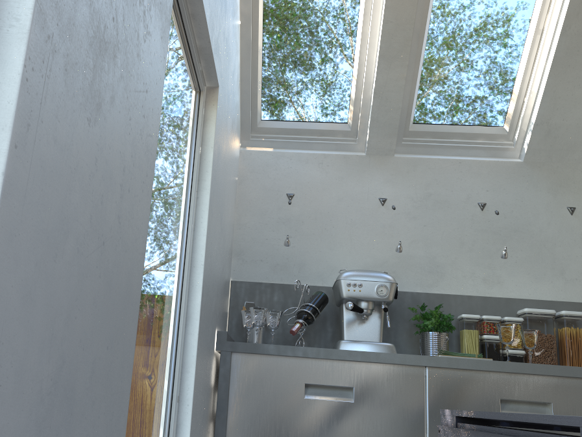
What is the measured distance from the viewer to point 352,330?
10.5 feet

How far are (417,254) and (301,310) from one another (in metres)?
0.91

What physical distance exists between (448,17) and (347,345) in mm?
2024

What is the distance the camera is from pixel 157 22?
138 cm

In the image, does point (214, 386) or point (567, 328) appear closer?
point (214, 386)

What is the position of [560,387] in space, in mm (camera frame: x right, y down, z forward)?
(1277, 816, 2822)

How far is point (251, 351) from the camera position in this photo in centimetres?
281

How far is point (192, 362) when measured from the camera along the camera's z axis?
220 centimetres

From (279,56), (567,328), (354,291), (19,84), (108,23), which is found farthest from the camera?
(279,56)

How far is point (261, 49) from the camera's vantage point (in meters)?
3.62

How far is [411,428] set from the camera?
2.74 meters

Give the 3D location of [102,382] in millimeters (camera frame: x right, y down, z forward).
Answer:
(-359, 311, 1029)

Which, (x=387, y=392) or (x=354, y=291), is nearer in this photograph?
(x=387, y=392)

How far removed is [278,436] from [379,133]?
198 cm

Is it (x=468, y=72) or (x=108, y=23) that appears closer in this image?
(x=108, y=23)

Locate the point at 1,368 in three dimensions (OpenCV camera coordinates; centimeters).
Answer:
(-35, 18, 64)

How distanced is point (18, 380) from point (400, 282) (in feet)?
9.88

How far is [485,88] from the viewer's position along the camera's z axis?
12.2 feet

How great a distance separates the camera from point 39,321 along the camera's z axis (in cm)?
75

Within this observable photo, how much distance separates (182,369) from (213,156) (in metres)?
0.93

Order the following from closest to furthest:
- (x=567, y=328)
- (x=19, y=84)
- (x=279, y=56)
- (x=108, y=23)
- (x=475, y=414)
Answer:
(x=19, y=84) < (x=108, y=23) < (x=475, y=414) < (x=567, y=328) < (x=279, y=56)

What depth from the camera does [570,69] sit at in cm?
350

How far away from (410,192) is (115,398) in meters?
2.86
